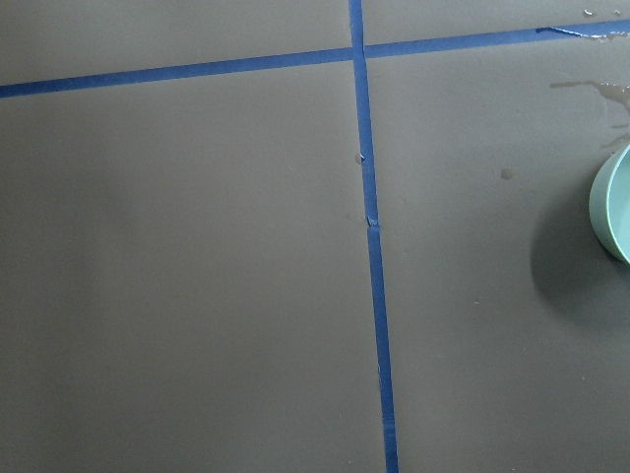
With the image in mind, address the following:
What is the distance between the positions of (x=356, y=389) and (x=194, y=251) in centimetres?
17.2

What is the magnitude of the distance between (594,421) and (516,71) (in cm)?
28.2

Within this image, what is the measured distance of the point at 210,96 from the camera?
362 millimetres

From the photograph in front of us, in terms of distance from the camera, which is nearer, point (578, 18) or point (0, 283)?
point (578, 18)

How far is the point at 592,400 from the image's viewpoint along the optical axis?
36.1 centimetres

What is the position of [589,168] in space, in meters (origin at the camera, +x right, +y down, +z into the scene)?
(0.211, -0.054, 0.352)

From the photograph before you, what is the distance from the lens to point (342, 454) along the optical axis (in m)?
0.372

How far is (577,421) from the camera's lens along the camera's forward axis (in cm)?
36.3

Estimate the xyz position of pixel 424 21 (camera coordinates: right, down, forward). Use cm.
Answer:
(8.4, -16.7, 35.1)

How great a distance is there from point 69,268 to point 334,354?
8.92 inches

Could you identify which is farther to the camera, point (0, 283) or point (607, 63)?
point (0, 283)

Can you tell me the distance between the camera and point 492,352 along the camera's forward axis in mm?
363

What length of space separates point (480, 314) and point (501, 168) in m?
0.115

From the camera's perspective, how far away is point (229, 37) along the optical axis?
358 mm

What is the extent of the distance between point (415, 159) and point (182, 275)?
208 mm

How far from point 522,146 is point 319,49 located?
17.4cm

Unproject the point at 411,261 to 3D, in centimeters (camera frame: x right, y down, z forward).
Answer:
(7.6, 1.8, 36.2)

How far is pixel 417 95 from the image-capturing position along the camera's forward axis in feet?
1.164

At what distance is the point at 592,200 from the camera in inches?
13.77

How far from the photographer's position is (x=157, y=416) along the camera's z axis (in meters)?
0.377
